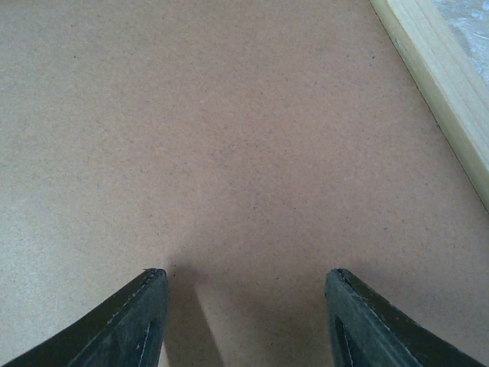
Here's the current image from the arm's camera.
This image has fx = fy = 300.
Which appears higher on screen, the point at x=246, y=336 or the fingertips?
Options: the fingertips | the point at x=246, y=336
the fingertips
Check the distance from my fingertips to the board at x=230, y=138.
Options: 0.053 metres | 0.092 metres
0.053 metres
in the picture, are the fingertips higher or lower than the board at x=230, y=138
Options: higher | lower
lower
